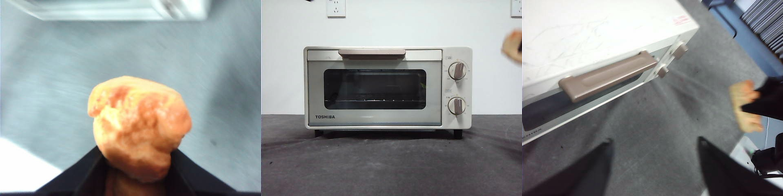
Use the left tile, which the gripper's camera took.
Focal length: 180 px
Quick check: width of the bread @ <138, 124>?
4.9 centimeters or so.
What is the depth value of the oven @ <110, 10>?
The depth is 31.2 centimeters.
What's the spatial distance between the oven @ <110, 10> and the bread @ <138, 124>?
approx 28.4 centimeters
